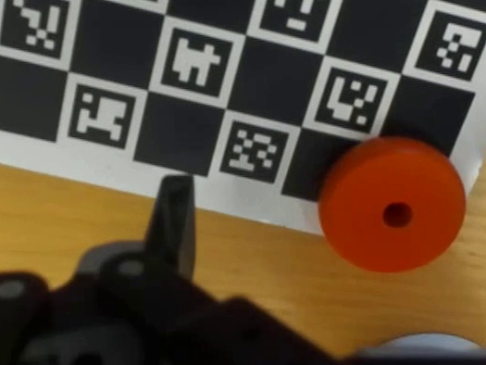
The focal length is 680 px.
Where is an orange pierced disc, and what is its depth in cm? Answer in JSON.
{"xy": [393, 195], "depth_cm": 17.1}
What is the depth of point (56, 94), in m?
0.171
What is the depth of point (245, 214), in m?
0.185
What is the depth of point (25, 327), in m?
0.099
